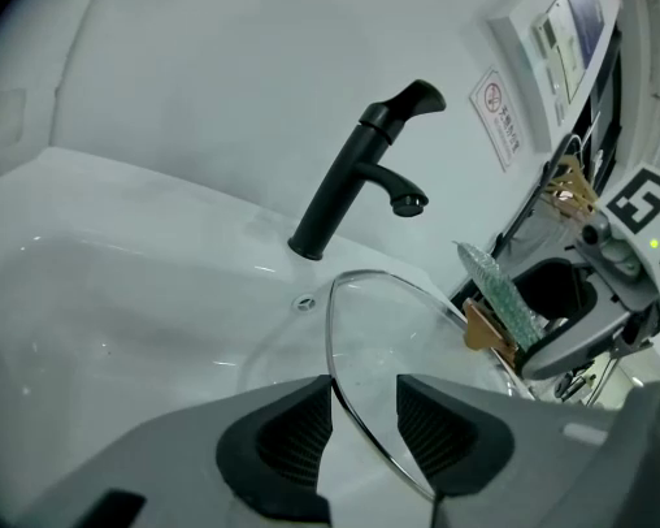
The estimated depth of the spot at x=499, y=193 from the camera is 41.0cm.
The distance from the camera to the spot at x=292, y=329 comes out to 22.7cm.
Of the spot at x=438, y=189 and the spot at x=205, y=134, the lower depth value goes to the spot at x=205, y=134.
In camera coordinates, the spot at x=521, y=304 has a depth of 9.8cm.
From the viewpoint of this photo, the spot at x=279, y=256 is 20.8cm away.
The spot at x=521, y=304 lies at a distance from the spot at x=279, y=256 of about 22.1cm.
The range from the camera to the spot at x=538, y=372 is 7.8cm.
